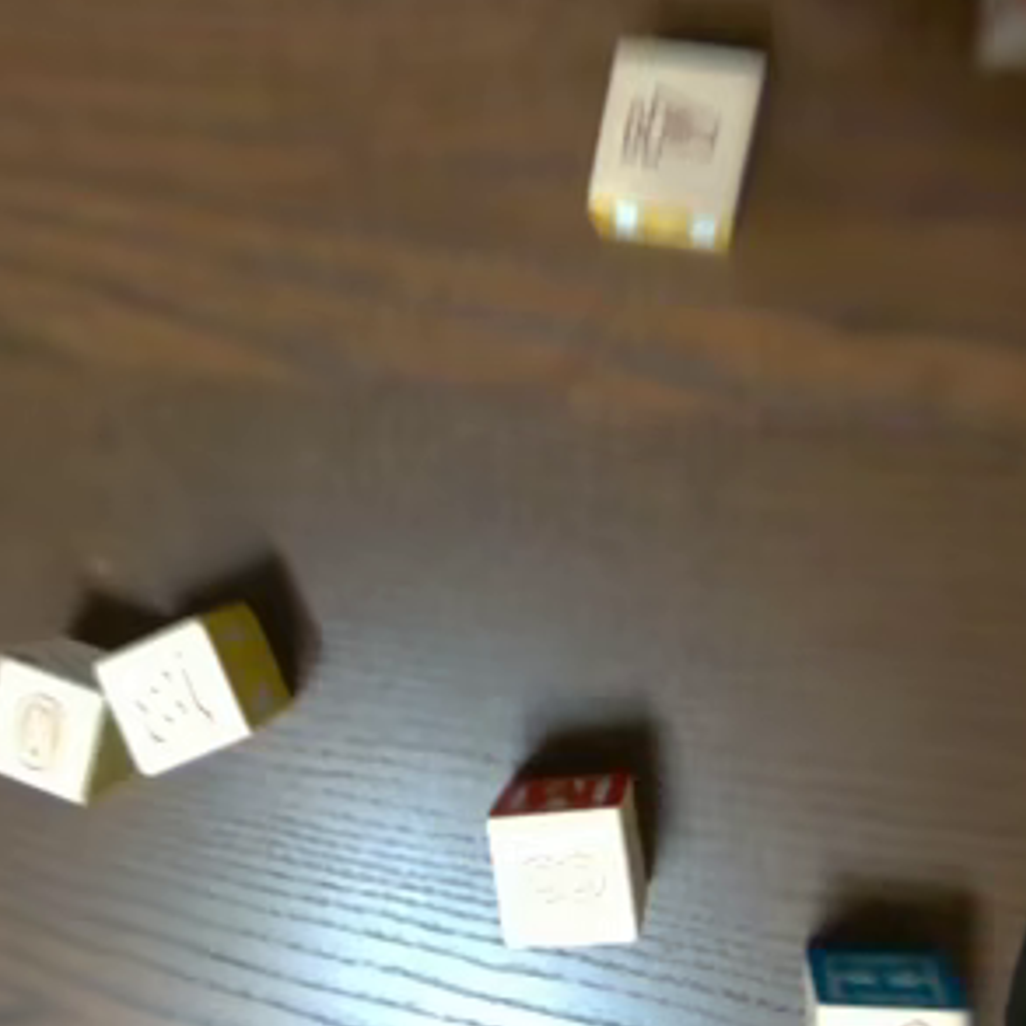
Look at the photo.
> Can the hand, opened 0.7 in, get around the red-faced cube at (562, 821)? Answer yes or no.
No.
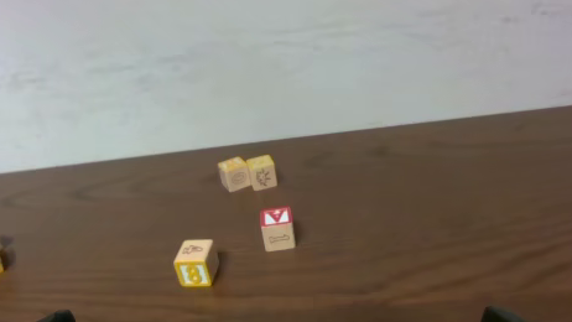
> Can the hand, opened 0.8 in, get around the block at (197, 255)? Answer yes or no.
No.
